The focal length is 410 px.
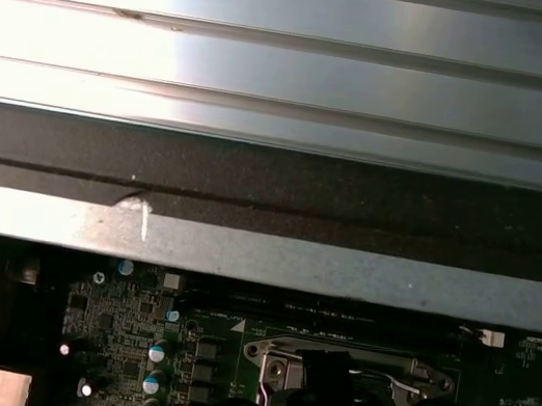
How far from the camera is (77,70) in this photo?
249 millimetres

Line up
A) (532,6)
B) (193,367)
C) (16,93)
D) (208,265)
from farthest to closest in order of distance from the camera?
(16,93) > (532,6) > (193,367) > (208,265)

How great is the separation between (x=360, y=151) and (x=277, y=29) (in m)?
0.09

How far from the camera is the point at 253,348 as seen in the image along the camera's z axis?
202 millimetres

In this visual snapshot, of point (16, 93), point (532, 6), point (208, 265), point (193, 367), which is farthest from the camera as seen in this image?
point (16, 93)

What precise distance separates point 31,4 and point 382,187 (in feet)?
0.91

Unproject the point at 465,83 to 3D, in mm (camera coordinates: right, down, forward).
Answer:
(113, -69, 229)

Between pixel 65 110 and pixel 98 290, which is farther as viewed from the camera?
pixel 65 110

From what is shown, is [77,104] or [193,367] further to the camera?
[77,104]

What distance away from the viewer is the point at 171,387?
205 mm

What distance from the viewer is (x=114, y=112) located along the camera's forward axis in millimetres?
247

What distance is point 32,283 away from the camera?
0.618 ft

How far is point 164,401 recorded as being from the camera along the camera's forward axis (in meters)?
0.20

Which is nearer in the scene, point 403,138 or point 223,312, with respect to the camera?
point 223,312

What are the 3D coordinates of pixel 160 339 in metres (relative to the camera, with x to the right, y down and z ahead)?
(-0.054, 0.067, 0.207)

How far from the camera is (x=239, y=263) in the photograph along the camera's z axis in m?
0.06

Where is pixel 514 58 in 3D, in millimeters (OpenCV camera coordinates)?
(140, -83, 226)

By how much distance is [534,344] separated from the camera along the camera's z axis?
0.19 meters

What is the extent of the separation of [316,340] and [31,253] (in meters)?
0.14

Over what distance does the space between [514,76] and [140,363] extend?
0.26m

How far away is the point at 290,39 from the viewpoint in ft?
0.78

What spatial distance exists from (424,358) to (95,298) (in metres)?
0.17

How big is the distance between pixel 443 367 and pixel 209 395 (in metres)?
0.11
